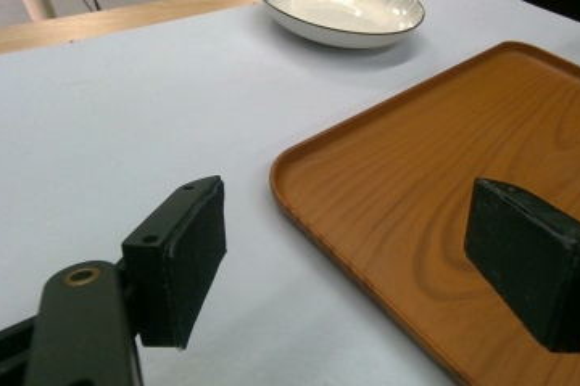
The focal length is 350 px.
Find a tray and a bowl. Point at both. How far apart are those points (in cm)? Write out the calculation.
Tray: at (517, 119), depth ≈ 30.7 cm
Bowl: at (345, 32), depth ≈ 31.6 cm
Offset in the image plane ≈ 17.2 cm
Depth offset = 31.6 − 30.7 = 0.9 cm
Distance = √(offset in the image plane² + depth offset²) = √(17.2² + 0.9²) = 17.2 cm
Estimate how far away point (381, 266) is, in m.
0.188
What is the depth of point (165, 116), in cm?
25.4
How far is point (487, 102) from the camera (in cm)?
32.0
